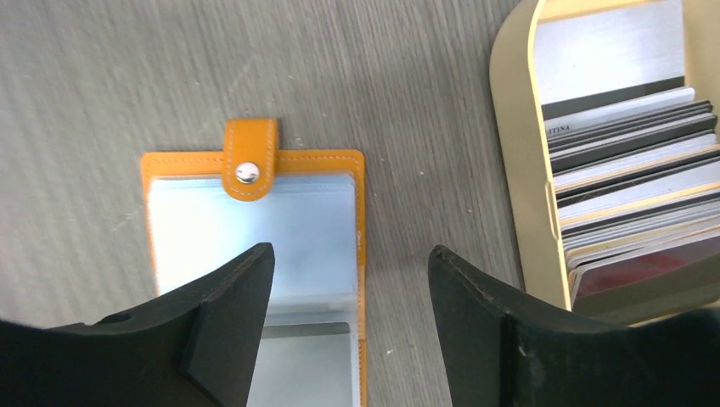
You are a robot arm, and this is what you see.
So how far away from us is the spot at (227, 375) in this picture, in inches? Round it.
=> 4 inches
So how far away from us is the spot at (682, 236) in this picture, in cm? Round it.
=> 16 centimeters
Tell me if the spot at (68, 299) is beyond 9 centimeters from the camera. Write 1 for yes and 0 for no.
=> 1
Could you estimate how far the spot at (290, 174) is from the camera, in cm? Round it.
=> 17 centimeters
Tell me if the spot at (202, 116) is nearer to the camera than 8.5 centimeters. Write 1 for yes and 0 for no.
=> 0
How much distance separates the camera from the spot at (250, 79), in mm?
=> 172 millimeters
